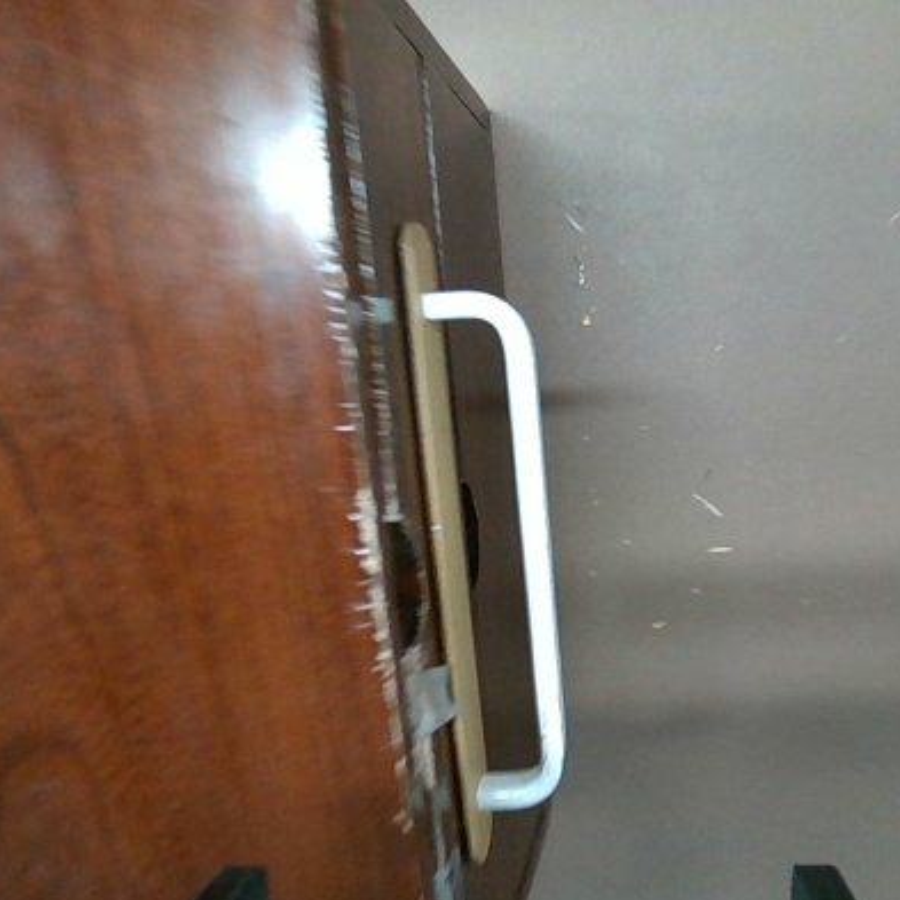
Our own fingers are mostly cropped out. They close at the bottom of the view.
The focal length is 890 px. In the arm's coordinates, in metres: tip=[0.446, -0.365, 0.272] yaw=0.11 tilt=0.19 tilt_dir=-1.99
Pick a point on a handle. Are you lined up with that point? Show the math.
Handle: at (525, 788)
Where the gripper would land: (620, 543)
Error right in the image ≈ -0.022 m
Error up in the image ≈ -0.044 m
Image right, in the arm's axes = (cos(yaw), sin(yaw)) = (cos(0.11), sin(0.11)) = (0.994, 0.110)
Image up, in the arm's axes = (-sin(yaw), cos(yaw)) = (-0.110, 0.994)
Move = error right × image right + error up × image up = -0.022 × (0.994, 0.110) + (-0.044) × (-0.110, 0.994) = (-0.017, -0.046) m
Goal = tip + move = (0.446, -0.365) + (-0.017, -0.046) = (0.429, -0.411) m
Length of the move = √((-0.017)² + (-0.046)²) = 0.049 m
Lined up (within 0.02 m)? 0.049 ≥ 0.02, so no
